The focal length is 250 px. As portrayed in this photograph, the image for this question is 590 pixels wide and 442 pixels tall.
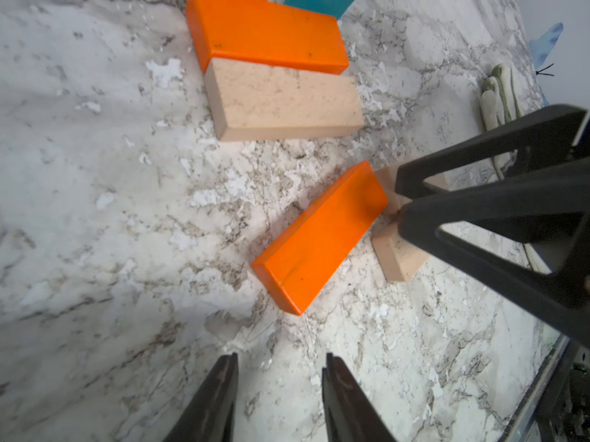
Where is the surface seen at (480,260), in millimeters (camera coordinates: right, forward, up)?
(78, 112, -16)

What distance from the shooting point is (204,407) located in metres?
0.07

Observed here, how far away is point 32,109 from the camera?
7.6cm

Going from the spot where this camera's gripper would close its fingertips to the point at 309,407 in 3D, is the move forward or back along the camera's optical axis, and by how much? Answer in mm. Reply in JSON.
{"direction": "forward", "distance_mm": 25}

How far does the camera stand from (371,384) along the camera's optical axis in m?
0.14

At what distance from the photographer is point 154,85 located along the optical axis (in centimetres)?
10.0

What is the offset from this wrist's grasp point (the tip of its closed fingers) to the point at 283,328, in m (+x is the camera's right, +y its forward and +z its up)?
(0.001, 0.023, 0.003)

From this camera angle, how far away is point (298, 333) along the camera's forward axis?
122 mm

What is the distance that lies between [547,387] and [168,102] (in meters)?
0.42

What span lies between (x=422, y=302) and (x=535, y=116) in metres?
0.12

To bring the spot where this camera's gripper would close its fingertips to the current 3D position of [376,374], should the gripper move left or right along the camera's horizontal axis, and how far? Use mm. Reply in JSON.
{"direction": "right", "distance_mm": 54}

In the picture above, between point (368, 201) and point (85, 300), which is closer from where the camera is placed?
point (85, 300)

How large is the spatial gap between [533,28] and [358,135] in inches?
24.11

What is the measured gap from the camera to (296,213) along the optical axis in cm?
13.1

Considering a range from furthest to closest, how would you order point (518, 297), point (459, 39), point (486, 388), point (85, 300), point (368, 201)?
1. point (459, 39)
2. point (486, 388)
3. point (368, 201)
4. point (518, 297)
5. point (85, 300)

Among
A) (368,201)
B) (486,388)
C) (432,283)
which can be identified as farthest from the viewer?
(486,388)

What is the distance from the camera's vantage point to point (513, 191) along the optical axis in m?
0.10

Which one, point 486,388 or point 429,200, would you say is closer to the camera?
point 429,200

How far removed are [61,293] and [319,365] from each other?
11.2 cm

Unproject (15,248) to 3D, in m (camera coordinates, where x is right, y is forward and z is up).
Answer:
(-0.086, 0.070, -0.008)

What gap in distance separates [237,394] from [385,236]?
110mm

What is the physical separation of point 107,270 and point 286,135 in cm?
9.6

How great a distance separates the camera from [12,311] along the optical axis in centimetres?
6.7

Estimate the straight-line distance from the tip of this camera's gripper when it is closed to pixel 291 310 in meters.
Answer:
0.02

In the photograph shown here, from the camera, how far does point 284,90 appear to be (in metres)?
0.12

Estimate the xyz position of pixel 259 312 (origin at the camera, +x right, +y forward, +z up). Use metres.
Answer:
(-0.016, 0.112, -0.039)

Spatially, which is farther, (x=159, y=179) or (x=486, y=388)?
(x=486, y=388)
